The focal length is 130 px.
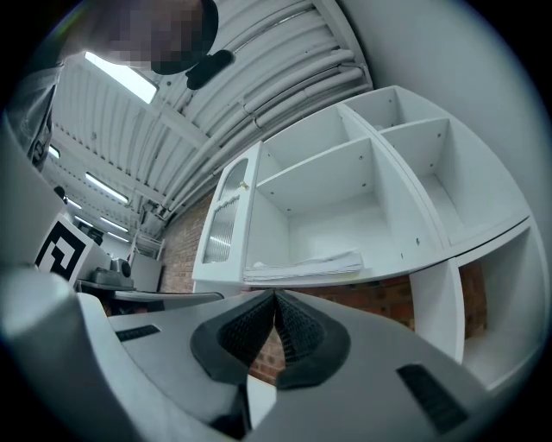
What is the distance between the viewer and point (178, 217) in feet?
8.09

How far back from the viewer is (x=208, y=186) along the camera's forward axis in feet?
5.92

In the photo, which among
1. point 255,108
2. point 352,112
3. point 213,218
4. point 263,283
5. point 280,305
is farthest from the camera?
point 255,108

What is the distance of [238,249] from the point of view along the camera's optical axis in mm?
343

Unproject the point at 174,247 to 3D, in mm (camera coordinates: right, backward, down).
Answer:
(-1642, -1835, 382)

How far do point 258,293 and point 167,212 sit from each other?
10.473 ft

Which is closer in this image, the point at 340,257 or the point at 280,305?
the point at 280,305

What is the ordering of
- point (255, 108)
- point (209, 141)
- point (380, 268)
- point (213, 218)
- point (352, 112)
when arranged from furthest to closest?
point (209, 141) → point (255, 108) → point (213, 218) → point (352, 112) → point (380, 268)

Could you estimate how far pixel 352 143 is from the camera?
29.2cm

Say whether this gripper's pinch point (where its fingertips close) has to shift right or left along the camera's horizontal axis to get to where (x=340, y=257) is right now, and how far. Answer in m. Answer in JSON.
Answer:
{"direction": "right", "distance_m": 0.109}

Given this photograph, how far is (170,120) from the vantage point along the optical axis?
3.384 feet

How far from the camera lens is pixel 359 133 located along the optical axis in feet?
1.08

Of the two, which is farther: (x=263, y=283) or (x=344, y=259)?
(x=263, y=283)

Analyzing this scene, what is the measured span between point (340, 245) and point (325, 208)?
0.17 m

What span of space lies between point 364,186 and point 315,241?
0.928 feet

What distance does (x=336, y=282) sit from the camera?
0.640 ft

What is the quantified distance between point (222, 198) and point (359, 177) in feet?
1.86

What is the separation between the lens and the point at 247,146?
1235 mm

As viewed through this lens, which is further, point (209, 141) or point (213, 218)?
point (209, 141)

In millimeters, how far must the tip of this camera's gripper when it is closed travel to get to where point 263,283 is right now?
181

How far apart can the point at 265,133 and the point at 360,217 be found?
3.813ft

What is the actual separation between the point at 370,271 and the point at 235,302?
194 millimetres

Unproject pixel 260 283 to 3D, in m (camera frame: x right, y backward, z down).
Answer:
(-0.032, -0.275, 0.132)

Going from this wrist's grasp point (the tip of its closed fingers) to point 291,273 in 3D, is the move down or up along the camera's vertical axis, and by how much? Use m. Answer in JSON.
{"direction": "down", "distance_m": 0.037}

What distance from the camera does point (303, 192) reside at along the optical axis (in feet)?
1.56

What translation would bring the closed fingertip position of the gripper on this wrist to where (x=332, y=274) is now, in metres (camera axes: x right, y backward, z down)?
(0.100, -0.085, 0.027)

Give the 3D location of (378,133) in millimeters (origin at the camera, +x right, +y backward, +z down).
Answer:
(276, -251, -241)
